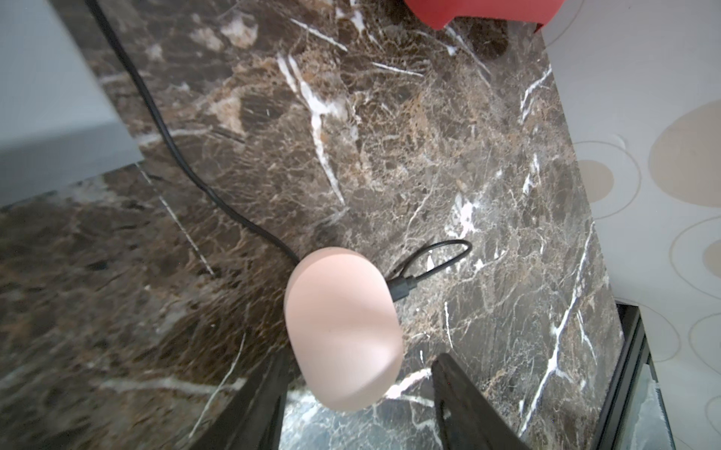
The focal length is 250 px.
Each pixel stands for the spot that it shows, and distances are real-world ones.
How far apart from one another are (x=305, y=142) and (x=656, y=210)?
422 mm

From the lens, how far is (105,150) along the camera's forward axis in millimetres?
70

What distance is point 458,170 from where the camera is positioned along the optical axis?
177 mm

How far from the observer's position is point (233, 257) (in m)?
0.101

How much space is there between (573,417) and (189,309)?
0.335m

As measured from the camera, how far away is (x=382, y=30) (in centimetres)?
15.0

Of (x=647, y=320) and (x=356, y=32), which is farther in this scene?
(x=647, y=320)

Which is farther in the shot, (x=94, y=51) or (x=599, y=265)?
(x=599, y=265)

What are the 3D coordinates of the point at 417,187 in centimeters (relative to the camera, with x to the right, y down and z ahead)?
(3.7, -2.1, 15.5)

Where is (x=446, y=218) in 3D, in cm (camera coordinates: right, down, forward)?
(5.9, -0.4, 16.7)

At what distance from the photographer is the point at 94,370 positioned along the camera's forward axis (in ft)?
0.260

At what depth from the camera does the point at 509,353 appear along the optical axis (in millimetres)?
193

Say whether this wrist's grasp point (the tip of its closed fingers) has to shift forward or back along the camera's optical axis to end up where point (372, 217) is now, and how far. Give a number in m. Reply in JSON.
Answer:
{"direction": "forward", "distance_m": 0.041}

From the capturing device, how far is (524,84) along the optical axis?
23.3cm

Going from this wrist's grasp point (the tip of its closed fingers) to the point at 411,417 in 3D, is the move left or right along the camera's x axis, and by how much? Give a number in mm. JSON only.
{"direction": "right", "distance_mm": 30}

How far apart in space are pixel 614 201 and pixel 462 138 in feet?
0.955

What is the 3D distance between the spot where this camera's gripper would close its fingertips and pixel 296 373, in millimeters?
33

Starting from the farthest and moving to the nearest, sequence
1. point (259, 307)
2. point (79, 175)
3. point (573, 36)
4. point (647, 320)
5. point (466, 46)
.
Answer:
point (647, 320)
point (573, 36)
point (466, 46)
point (259, 307)
point (79, 175)

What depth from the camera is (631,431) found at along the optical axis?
291 mm

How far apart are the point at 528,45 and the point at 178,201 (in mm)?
315

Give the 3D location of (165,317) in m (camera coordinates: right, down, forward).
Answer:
(-0.068, 0.031, 0.089)

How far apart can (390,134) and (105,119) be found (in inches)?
4.75

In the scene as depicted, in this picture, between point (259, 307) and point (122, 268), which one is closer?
point (122, 268)

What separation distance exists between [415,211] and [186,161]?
4.60 inches

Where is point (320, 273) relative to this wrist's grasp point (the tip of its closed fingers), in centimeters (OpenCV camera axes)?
(-1.3, -3.4, -0.6)

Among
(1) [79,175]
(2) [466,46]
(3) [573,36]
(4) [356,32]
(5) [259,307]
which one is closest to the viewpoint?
(1) [79,175]

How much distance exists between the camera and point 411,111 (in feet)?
0.517
